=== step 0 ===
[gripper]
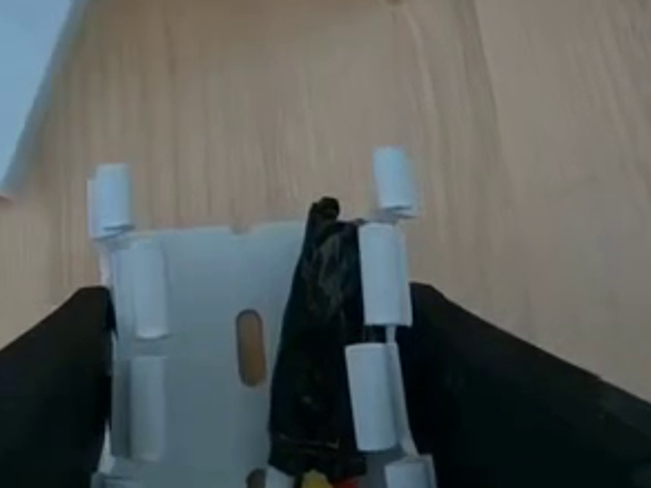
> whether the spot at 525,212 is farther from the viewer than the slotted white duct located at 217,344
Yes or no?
yes
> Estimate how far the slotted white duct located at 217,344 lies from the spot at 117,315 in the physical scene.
1.5 cm
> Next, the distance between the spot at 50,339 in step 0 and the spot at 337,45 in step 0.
8.1 cm
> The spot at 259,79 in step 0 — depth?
13.4 cm
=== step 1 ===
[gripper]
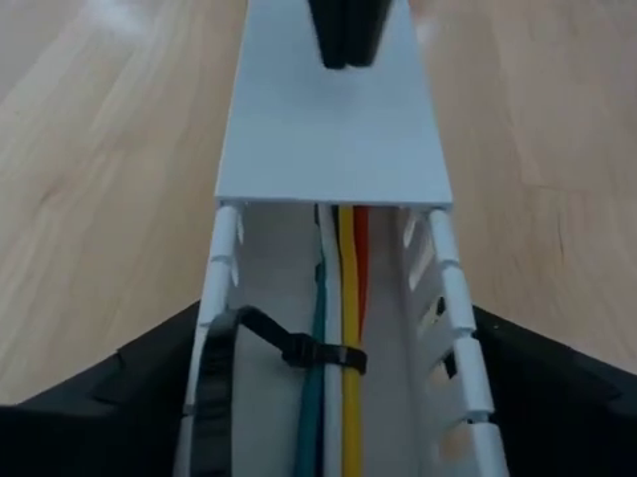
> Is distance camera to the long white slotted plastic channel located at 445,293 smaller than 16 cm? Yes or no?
yes
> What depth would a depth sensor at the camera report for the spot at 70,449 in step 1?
4.6 cm
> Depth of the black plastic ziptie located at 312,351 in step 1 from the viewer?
10.7 cm
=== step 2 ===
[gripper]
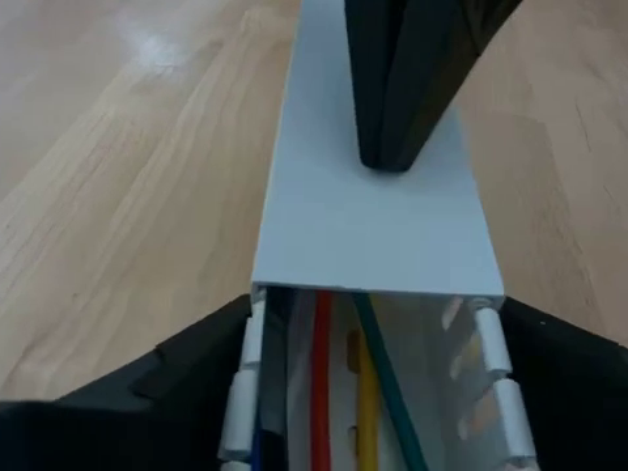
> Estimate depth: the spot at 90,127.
18.9 cm
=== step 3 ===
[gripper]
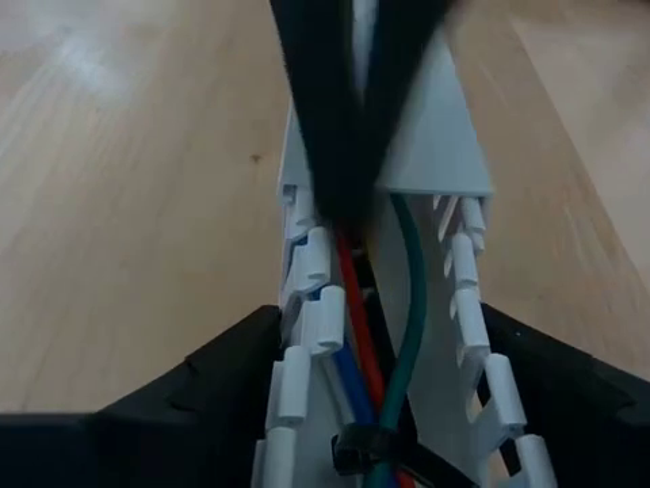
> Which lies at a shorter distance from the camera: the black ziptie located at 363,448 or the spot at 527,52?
the black ziptie located at 363,448
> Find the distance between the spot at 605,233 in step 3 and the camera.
16.2 cm
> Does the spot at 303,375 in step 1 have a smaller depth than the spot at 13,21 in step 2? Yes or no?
yes
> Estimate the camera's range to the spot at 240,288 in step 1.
12.7 cm
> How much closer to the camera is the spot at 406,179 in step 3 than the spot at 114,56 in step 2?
12.8 cm
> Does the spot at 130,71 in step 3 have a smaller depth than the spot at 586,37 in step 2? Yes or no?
yes
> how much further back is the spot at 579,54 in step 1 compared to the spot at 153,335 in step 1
12.9 cm
